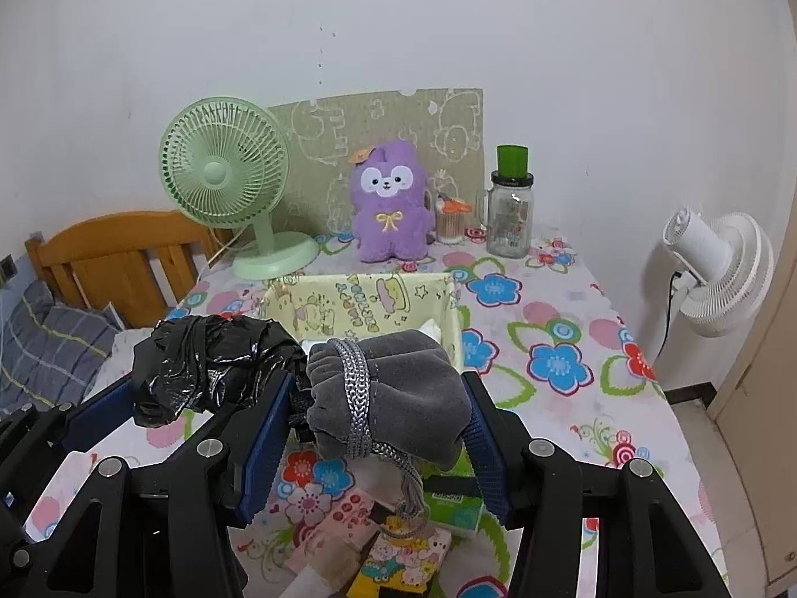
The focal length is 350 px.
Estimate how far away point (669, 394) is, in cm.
93.6
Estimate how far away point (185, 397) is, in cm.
11.4
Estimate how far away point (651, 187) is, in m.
0.592
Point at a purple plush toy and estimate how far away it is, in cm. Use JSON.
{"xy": [392, 221], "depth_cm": 57.9}
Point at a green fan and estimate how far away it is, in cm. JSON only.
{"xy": [223, 156], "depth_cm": 44.8}
